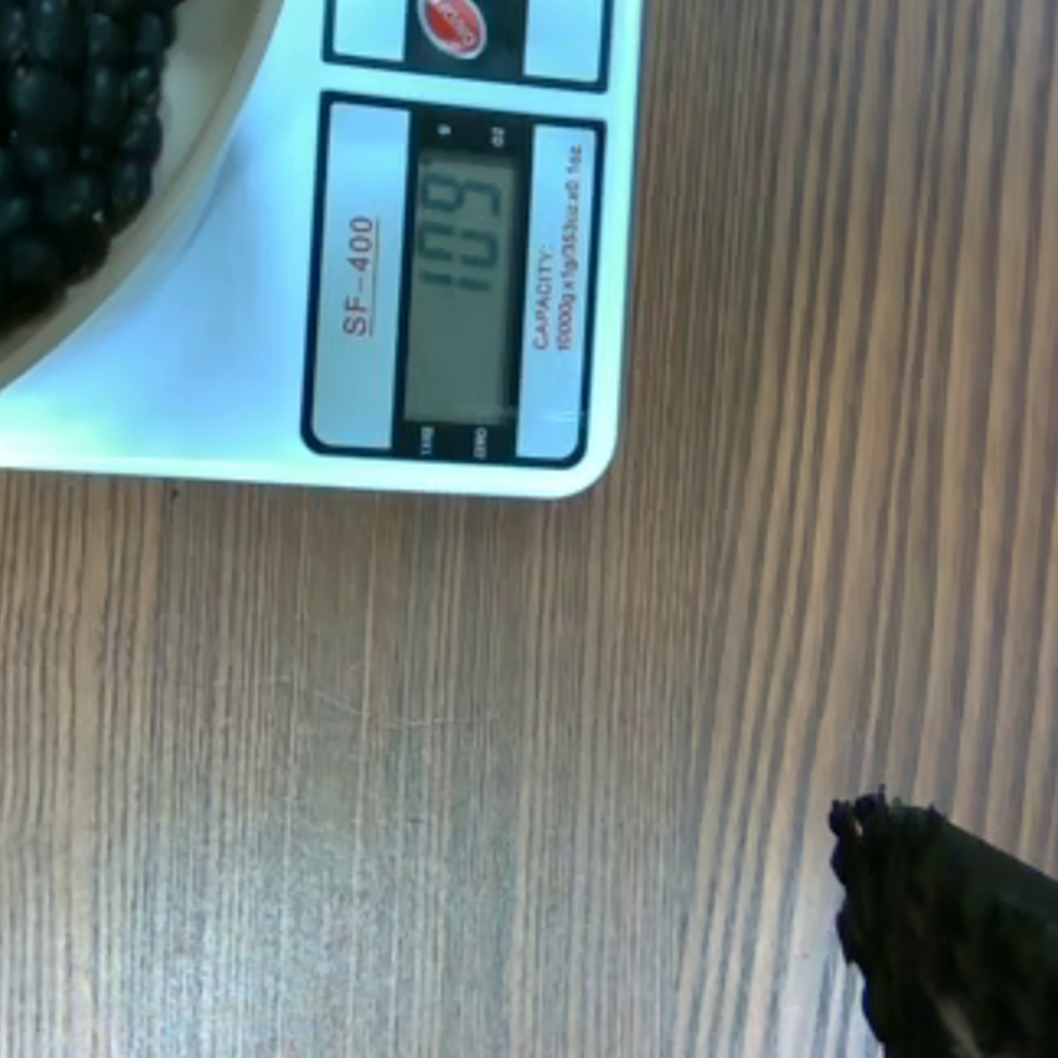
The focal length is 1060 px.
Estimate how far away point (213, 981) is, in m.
0.224
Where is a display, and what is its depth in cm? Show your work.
Location: (462, 295)
Edge pixels: (459, 423), (463, 155)
Size in pixels = sqrt((463 - 459)^2 + (423 - 155)^2) = 268 px
Real size ≈ 5.1 cm
Depth = focal length * real size / size in pixels = 1060 * 5.1 / 268 = 20.2 cm
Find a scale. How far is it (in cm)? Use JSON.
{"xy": [367, 341], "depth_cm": 20.0}
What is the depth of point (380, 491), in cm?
20.3
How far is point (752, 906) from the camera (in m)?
0.227
